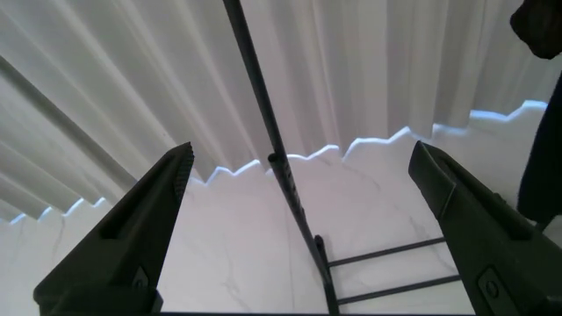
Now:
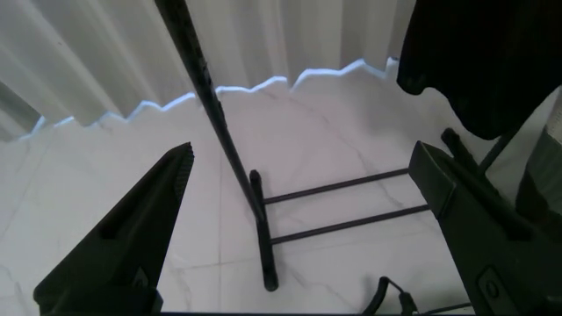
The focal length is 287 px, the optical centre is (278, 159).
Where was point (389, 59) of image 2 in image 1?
[434, 125]
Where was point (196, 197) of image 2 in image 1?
[269, 258]
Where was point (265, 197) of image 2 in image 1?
[329, 260]
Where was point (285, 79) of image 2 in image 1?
[338, 147]
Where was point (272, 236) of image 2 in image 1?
[338, 297]
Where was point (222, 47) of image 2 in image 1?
[286, 129]
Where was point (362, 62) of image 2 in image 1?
[407, 130]
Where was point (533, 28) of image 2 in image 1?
[553, 155]
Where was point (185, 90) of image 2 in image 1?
[252, 157]
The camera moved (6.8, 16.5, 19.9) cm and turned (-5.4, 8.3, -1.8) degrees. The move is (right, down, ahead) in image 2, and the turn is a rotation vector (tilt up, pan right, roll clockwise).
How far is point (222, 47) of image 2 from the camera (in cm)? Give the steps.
In image 1: (286, 129)
Lens distortion: small
Corrected for the turn = (286, 129) rotated by (5.4, -8.3, 1.8) degrees = (245, 101)
Parallax in y = 101 − 47 = 54 px
Pixels from centre = 101 − 159 = -58 px
Depth = (focal length × move down − pixels from centre × move ahead) / parallax = (287 × 16.5 − (-58) × 19.9) / 54 = (4735.5 − (-1154.2)) / 54 = 5889.7 / 54 = 109.1 cm
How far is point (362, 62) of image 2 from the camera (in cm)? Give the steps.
In image 1: (407, 130)
Lens distortion: small
Corrected for the turn = (407, 130) rotated by (5.4, -8.3, 1.8) degrees = (362, 108)
Parallax in y = 108 − 62 = 46 px
Pixels from centre = 108 − 159 = -51 px
Depth = (focal length × move down − pixels from centre × move ahead) / parallax = (287 × 16.5 − (-51) × 19.9) / 46 = (4735.5 − (-1014.9)) / 46 = 5750.4 / 46 = 125.0 cm
